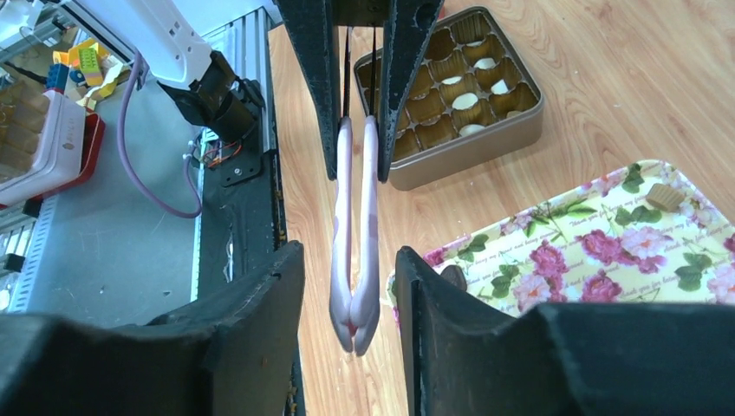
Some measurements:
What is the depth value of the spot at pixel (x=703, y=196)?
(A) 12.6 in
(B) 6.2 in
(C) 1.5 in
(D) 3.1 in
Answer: (A) 12.6 in
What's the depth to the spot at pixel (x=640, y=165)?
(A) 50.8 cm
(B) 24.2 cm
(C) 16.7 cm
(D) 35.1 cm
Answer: (D) 35.1 cm
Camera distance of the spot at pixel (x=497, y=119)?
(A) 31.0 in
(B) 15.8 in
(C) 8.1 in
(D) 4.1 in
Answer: (B) 15.8 in
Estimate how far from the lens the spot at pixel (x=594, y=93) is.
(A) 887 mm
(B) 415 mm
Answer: (B) 415 mm
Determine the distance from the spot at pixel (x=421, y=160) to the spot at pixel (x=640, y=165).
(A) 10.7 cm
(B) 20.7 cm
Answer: (B) 20.7 cm
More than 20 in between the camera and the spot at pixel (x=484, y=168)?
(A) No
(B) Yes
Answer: (A) No
